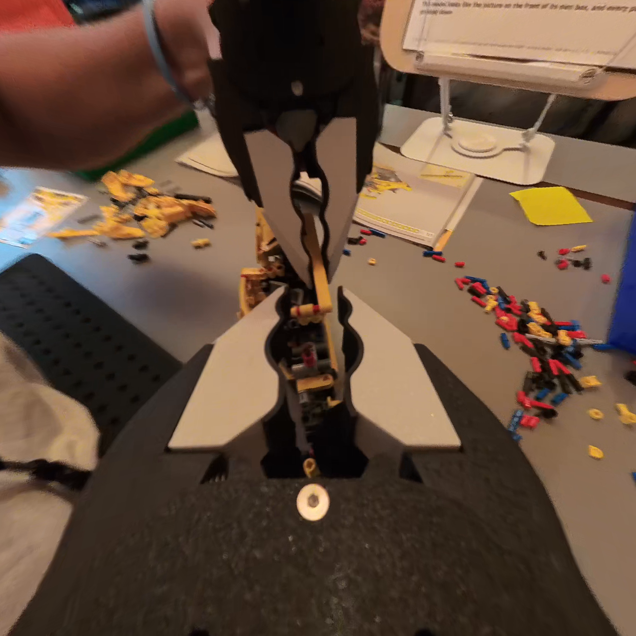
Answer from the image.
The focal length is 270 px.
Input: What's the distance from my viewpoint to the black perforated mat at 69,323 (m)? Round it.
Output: The camera is 0.30 meters from the black perforated mat at 69,323.
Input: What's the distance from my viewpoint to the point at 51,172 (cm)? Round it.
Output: Depth: 53 centimeters.
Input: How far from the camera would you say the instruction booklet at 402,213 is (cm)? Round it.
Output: Maybe 39 centimeters.
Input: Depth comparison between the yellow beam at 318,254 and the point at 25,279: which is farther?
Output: the point at 25,279
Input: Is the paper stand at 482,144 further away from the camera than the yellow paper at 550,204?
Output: yes
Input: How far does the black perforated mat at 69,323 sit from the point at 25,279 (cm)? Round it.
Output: Around 12 centimeters.
